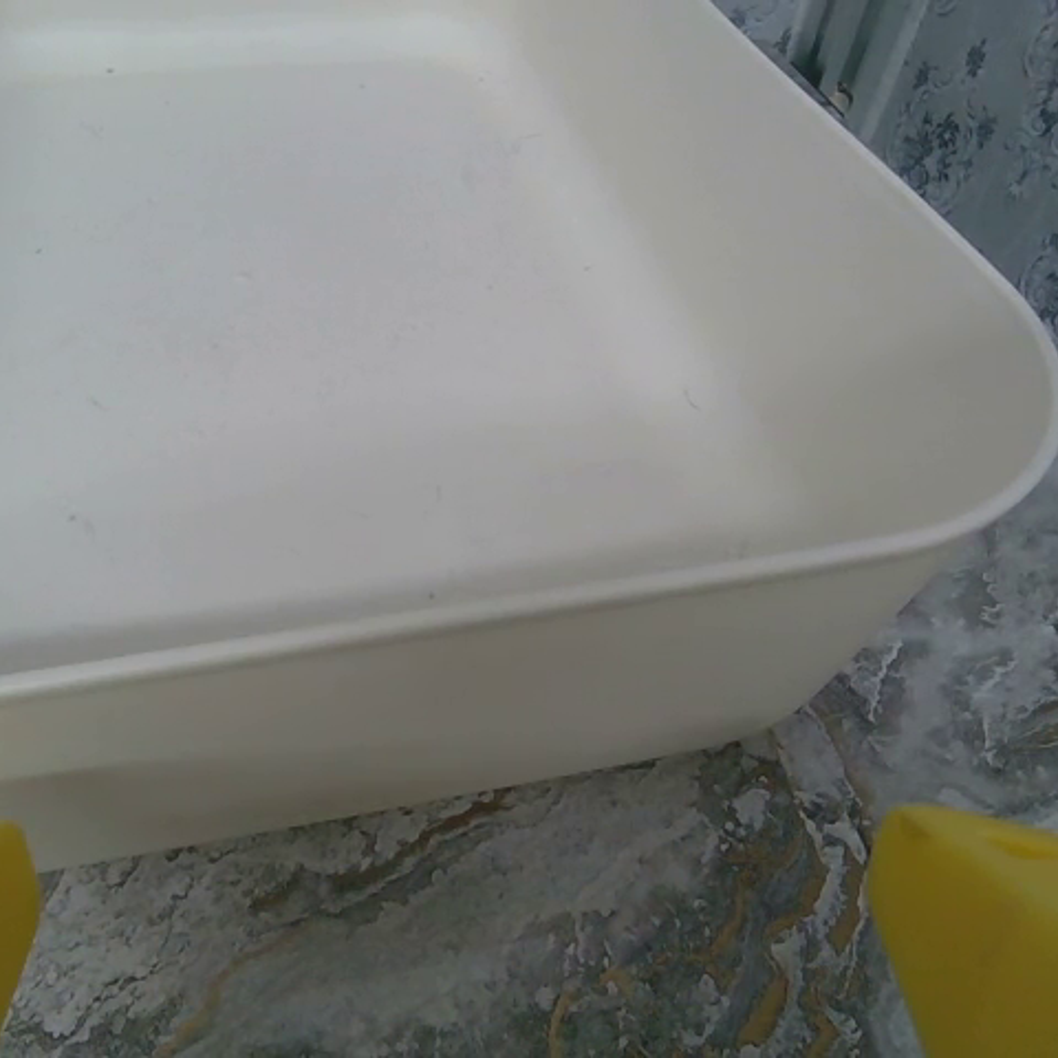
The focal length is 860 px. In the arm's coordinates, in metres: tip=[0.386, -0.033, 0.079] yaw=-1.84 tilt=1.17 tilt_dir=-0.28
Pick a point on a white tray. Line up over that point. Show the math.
White tray: pixel (287, 408)
Spot straight below the gripper: (442, 1004)
Error right in the picture ≈ -0.040 m
Error up in the picture ≈ 0.137 m
Picture right, in the arm's axes = (cos(yaw), sin(yaw)) = (cos(-1.84), sin(-1.84)) = (-0.266, -0.964)
Picture up, in the arm's axes = (-sin(yaw), cos(yaw)) = (0.964, -0.266)
Move = error right · picture right + error up · picture up = -0.040 · (-0.266, -0.964) + 0.137 · (0.964, -0.266) = (0.143, 0.002) m
Target = tip + move = (0.386, -0.033) + (0.143, 0.002) = (0.529, -0.031) m
Distance to move = √(0.143² + 0.002²) = 0.143 m
Lined up to begin with (within 0.02 m)? 0.143 ≥ 0.02, so no
